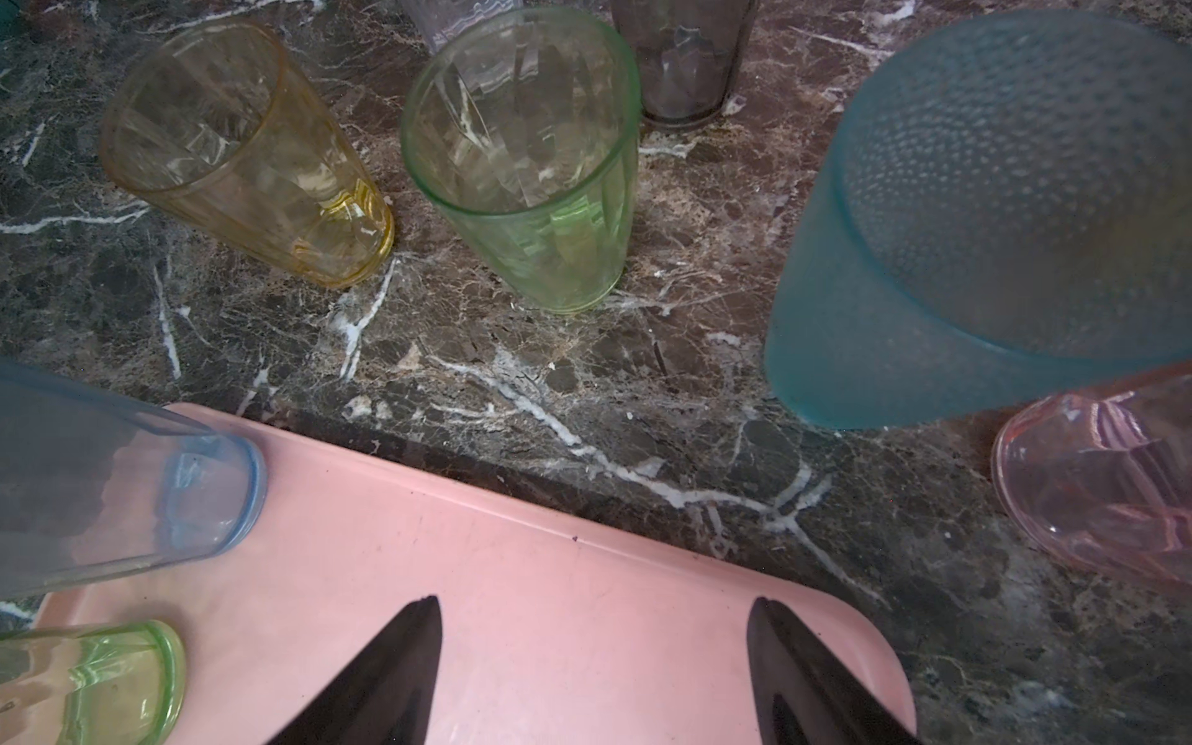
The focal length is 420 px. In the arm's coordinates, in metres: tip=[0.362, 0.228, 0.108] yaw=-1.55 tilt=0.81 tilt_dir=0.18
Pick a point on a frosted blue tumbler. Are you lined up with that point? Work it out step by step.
Frosted blue tumbler: at (130, 490)
Spot straight below the gripper: (623, 584)
Gap right in the picture ≈ -0.179 m
Gap up in the picture ≈ 0.036 m
Picture right, in the arm's axes = (cos(yaw), sin(yaw)) = (cos(-1.55), sin(-1.55)) = (0.021, -1.000)
Picture up, in the arm's axes = (-sin(yaw), cos(yaw)) = (1.000, 0.021)
Move = gap right × picture right + gap up × picture up = -0.179 × (0.021, -1.000) + 0.036 × (1.000, 0.021) = (0.032, 0.180) m
Target = tip + move = (0.362, 0.228) + (0.032, 0.180) = (0.394, 0.408) m
Distance to move = √(0.032² + 0.180²) = 0.183 m
Lined up (within 0.02 m)? 0.183 ≥ 0.02, so no
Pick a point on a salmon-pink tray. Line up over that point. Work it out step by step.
Salmon-pink tray: at (593, 622)
Spot straight below the gripper: (623, 584)
Gap right in the picture ≈ -0.013 m
Gap up in the picture ≈ -0.014 m
Picture right, in the arm's axes = (cos(yaw), sin(yaw)) = (cos(-1.55), sin(-1.55)) = (0.021, -1.000)
Picture up, in the arm's axes = (-sin(yaw), cos(yaw)) = (1.000, 0.021)
Move = gap right × picture right + gap up × picture up = -0.013 × (0.021, -1.000) + (-0.014) × (1.000, 0.021) = (-0.014, 0.013) m
Target = tip + move = (0.362, 0.228) + (-0.014, 0.013) = (0.348, 0.241) m
Distance to move = √((-0.014)² + 0.013²) = 0.019 m
Lined up before the move (within 0.02 m)? 0.019 < 0.02, so yes
